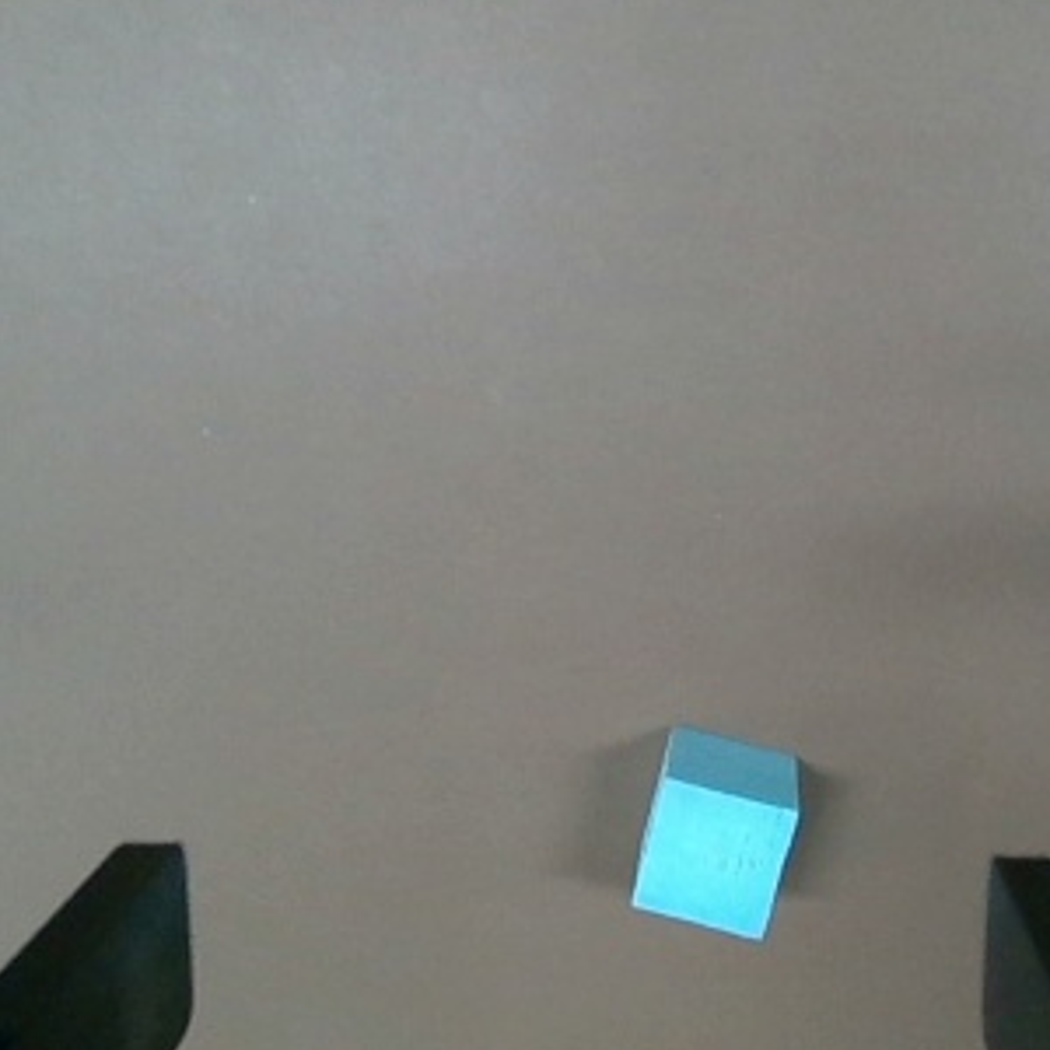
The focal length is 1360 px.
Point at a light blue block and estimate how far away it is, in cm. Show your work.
Pixel: (722, 810)
Edge pixels: (697, 921), (741, 745)
Apparent size = sqrt((741 - 697)^2 + (921 - 745)^2) = 181 px
Actual size ≈ 7.8 cm
Depth = focal length * actual size / apparent size = 1360 * 7.8 / 181 = 58.6 cm
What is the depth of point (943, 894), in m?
0.637
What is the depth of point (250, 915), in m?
0.652
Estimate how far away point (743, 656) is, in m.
0.624
